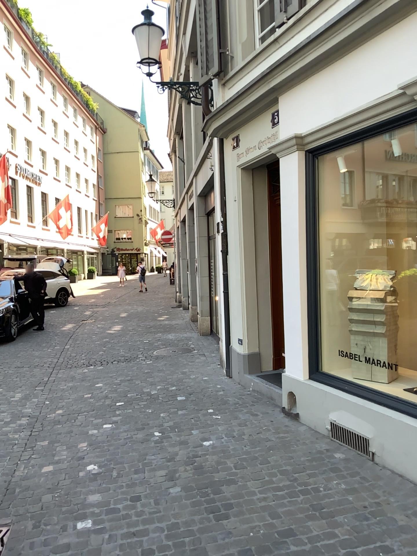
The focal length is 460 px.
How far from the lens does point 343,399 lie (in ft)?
12.7

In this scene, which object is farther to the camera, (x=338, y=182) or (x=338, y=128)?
(x=338, y=182)

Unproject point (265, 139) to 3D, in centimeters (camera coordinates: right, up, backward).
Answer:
(59, 145, -489)

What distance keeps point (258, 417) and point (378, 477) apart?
60.2 inches

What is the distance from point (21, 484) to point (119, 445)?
88 cm

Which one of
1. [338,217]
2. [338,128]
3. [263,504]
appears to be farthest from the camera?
[338,217]

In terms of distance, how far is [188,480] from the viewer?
3.39 meters

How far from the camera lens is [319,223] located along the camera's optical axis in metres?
4.46

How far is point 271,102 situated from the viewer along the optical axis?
15.3ft

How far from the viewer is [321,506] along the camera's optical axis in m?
2.95

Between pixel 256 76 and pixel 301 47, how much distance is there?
2.31 feet

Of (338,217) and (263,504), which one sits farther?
(338,217)

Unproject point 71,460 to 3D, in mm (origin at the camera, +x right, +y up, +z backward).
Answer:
(-1150, -1538, -3863)

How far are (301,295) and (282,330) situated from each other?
1.78 feet

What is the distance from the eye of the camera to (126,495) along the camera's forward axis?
10.6 feet

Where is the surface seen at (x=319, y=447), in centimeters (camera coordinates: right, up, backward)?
(91, -141, -382)

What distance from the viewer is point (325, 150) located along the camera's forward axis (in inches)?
172

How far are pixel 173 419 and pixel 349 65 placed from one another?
3.61 meters

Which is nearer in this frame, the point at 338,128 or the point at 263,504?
the point at 263,504

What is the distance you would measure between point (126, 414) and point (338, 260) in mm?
2717

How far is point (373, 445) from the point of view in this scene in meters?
3.54

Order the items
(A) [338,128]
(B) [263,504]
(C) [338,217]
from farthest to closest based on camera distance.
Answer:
(C) [338,217] > (A) [338,128] > (B) [263,504]

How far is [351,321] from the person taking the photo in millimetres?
4230
